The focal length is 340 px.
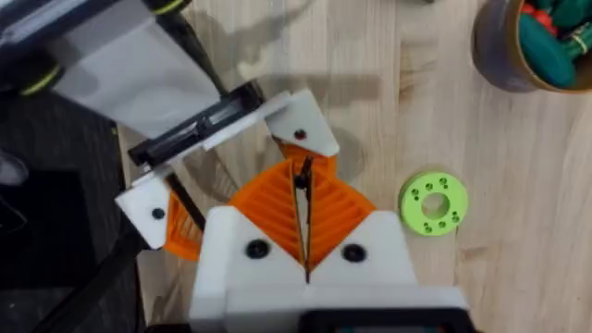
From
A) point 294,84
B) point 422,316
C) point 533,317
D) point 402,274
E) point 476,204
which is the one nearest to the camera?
point 422,316

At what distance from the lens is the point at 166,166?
27.7 cm

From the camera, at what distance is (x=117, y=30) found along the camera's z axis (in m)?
0.15

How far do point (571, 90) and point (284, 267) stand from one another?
0.36 metres

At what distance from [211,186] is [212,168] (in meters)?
0.02

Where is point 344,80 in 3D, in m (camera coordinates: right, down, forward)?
(0.055, -0.102, 0.423)

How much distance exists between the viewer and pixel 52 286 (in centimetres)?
141.3

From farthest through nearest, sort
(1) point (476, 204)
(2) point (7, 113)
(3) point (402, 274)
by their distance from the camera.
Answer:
(2) point (7, 113)
(1) point (476, 204)
(3) point (402, 274)

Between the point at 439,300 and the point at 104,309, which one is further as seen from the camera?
the point at 104,309

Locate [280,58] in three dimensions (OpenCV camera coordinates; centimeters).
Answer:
(-2.4, -12.6, 41.5)

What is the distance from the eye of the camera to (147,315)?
0.49 m

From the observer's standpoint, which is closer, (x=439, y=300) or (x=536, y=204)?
(x=439, y=300)

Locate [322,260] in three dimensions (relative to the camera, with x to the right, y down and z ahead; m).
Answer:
(0.009, 0.039, 0.135)

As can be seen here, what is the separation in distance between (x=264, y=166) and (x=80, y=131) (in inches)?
45.63

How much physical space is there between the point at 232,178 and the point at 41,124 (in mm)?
1215

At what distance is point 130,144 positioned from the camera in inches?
17.08

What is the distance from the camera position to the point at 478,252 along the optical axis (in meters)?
0.48

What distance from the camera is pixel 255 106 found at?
0.23 metres

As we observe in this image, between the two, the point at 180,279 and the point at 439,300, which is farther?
the point at 180,279

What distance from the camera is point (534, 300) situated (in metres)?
0.50

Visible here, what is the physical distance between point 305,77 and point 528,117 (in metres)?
0.29

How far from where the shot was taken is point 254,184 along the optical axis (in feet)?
0.57

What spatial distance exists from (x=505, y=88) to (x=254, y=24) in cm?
32.2
